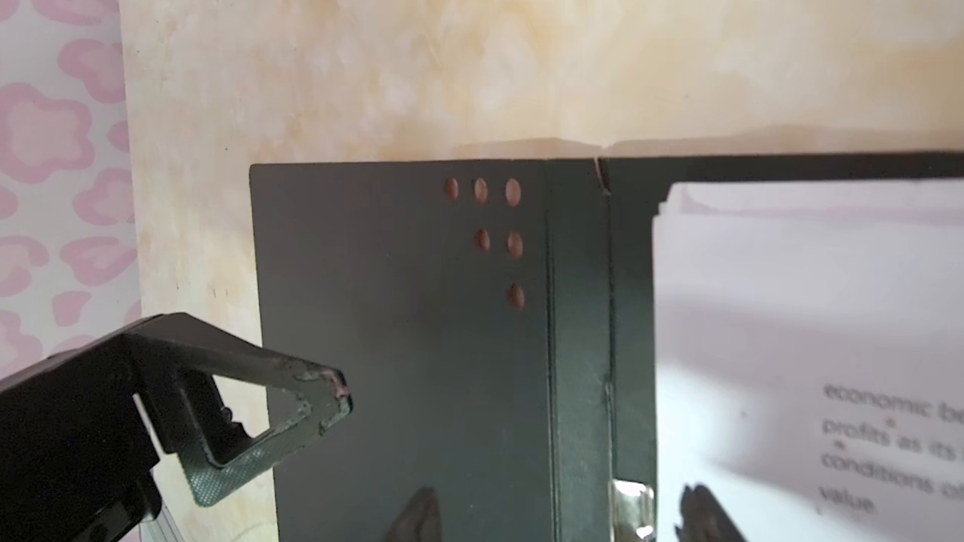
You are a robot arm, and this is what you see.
### How distant is the files at (x=935, y=321) from the gripper fingertips?
77 mm

### Please report the left/right offset of the metal spine clip at (x=634, y=525) from the gripper.
Right by 22 mm

### Quick check: fingertips to the metal spine clip at (x=634, y=525), along the approach axis, how far?
25 mm

